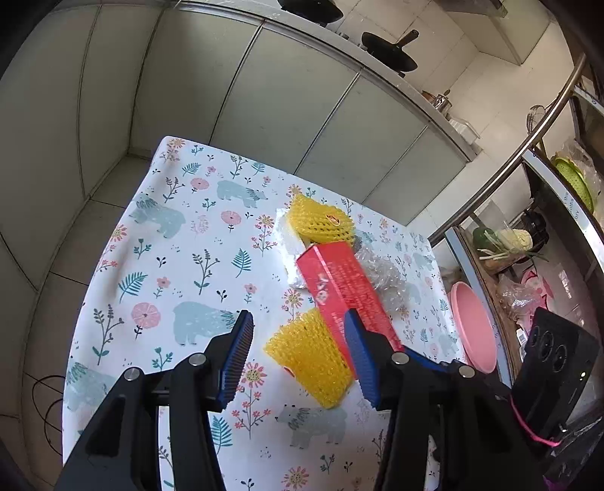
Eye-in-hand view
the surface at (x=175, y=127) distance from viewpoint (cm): 73.0
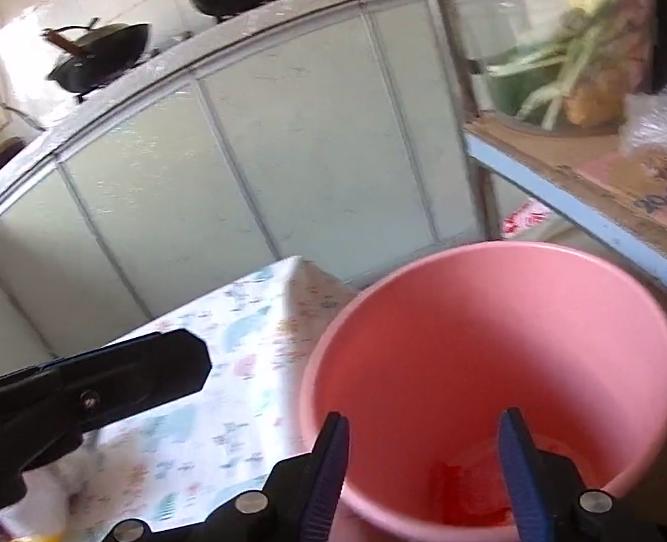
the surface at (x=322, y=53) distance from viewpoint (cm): 86.4
